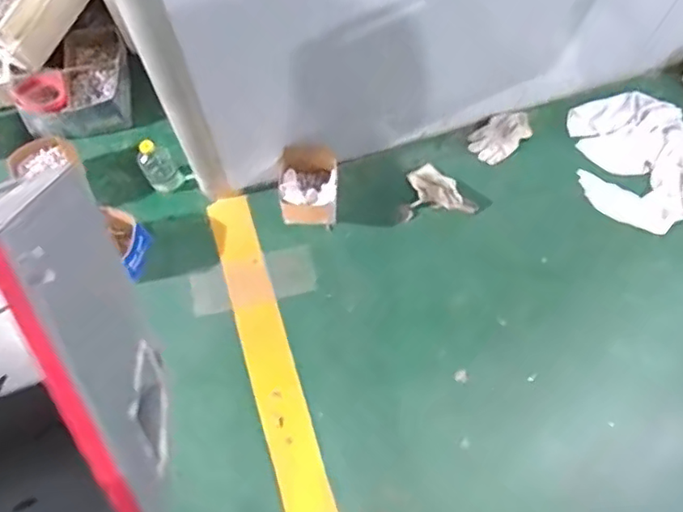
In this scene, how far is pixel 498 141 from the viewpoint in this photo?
1.572 metres

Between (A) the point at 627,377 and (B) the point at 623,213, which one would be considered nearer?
(A) the point at 627,377

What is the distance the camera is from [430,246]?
56.59 inches

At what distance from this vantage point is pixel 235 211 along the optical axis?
4.896 feet

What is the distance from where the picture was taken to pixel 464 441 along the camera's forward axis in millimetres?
1310

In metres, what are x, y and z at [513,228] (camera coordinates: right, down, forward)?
(0.444, -0.072, 1.518)

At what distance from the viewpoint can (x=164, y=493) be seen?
46.75 inches

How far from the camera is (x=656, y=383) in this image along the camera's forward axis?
135.8 centimetres

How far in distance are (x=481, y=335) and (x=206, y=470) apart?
65.8 centimetres

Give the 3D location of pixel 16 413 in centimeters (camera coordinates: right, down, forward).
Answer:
(-40.2, 19.5, 74.6)

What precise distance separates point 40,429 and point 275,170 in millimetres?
842

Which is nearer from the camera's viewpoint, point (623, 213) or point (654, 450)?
point (654, 450)

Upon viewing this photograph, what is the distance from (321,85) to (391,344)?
0.612 meters

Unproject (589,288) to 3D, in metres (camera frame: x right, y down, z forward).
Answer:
(0.614, 0.079, 1.455)

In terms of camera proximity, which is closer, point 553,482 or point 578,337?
point 553,482

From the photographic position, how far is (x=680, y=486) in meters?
1.265

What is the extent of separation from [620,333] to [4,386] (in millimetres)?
1268

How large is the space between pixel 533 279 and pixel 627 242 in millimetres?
270

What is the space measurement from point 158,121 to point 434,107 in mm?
731

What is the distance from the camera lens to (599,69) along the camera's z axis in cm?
155.2

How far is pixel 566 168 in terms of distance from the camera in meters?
1.559
